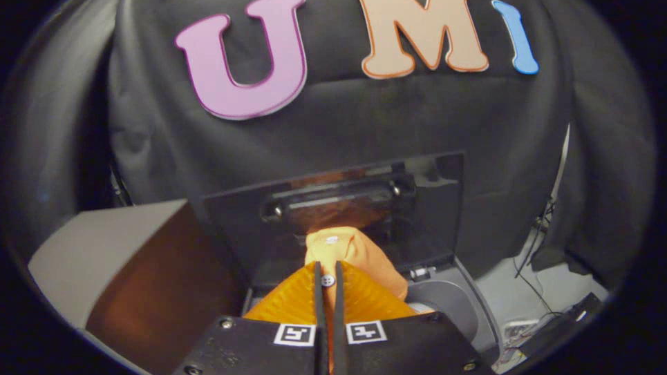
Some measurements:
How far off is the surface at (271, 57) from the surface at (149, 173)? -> About 48.2 cm apart.
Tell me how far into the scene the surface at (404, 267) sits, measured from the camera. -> It's about 33.1 cm away.
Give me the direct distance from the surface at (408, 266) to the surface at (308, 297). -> Roughly 28.0 cm.
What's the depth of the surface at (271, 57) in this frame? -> It's about 36.3 cm away.
